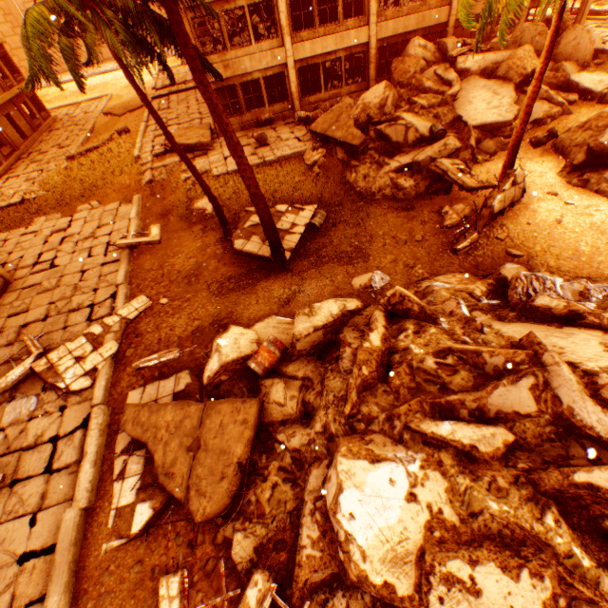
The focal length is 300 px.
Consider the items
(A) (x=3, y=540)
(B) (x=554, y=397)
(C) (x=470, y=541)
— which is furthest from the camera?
(A) (x=3, y=540)

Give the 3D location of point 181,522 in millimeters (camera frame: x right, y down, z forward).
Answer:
(-2422, 4344, 6031)

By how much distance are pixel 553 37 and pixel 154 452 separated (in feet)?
53.5

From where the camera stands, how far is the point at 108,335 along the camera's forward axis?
9.90 meters

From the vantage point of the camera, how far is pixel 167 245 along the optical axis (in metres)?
13.2

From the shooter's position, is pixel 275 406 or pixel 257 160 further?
pixel 257 160

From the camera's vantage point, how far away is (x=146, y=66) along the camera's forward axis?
8969 millimetres

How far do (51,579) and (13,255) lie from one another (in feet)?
48.8

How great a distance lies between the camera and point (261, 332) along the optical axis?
26.9 ft

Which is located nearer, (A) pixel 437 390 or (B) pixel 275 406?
(A) pixel 437 390

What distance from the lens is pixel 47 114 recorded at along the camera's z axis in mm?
30609

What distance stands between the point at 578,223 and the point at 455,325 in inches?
239

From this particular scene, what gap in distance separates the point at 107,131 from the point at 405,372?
105 feet

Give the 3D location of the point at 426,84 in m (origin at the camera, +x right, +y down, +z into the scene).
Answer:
(6.37, -11.47, 15.86)

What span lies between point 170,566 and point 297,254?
9155 millimetres

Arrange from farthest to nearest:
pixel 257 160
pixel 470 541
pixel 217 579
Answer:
1. pixel 257 160
2. pixel 217 579
3. pixel 470 541

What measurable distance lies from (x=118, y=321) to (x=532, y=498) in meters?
11.4

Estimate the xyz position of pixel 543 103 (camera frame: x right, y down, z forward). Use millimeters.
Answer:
(11312, -9475, 14336)

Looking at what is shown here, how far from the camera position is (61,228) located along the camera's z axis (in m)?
15.4

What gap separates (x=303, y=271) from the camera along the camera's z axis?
10.5m

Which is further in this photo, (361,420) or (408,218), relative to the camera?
(408,218)

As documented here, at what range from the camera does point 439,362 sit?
583cm

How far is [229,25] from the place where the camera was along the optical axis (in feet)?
100
